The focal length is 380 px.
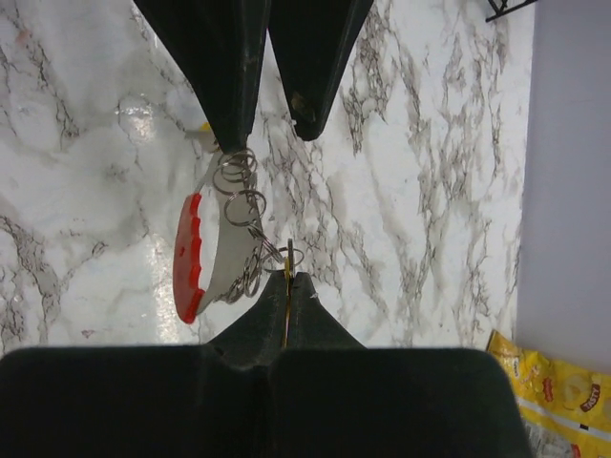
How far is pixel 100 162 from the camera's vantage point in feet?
0.947

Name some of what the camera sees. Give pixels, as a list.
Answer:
- keyring (241,202)
- thin yellow-edged key (287,270)
- red curved strap (188,256)

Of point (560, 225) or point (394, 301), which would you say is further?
point (560, 225)

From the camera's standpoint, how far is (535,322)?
590 mm

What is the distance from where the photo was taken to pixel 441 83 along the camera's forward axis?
1.513ft

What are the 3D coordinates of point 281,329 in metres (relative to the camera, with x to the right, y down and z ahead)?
(-0.006, 0.024, 0.090)

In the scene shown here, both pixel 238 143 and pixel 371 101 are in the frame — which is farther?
pixel 371 101

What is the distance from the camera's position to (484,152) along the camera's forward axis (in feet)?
1.702

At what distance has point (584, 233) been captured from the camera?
52.0 centimetres

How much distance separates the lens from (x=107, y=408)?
0.102ft

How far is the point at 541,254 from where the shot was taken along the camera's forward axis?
1.882ft

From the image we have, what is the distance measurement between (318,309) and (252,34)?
3.33 inches

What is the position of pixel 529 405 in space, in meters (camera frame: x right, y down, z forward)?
(0.334, 0.264, 0.559)

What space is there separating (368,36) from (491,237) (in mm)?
335

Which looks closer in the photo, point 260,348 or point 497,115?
point 260,348

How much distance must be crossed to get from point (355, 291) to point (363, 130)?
0.181m

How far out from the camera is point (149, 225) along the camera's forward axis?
312 mm

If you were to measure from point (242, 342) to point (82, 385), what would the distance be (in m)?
0.050
